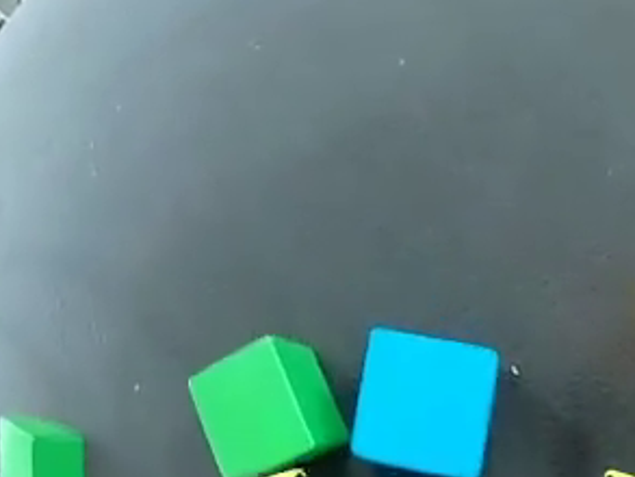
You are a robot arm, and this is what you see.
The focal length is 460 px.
Q: Which of the green cube at <269, 404> and pixel <282, 163> is at the greater distance from the camera?
A: Pixel <282, 163>.
Q: How far is pixel <399, 222> from where the picture was taken? [cm]
A: Roughly 14.6 cm.
Q: How far would I have to move to get from the green cube at <269, 404> to pixel <172, 313> in a straight line? [cm]
A: roughly 7.4 cm
Q: Would you say pixel <542, 126> or pixel <633, 395> is farther from the camera?
A: Pixel <542, 126>, it's more distant.
Q: Tell me which of pixel <172, 313> and pixel <211, 378> is more distant from the lens.
A: Pixel <172, 313>, by depth.
Q: Give me the depth of pixel <276, 321>. [cm]
A: 14.9 cm or so.
Q: Tell me the distance between pixel <633, 395> and pixel <282, 163>. [cm]
A: Somewhere around 14.3 cm.
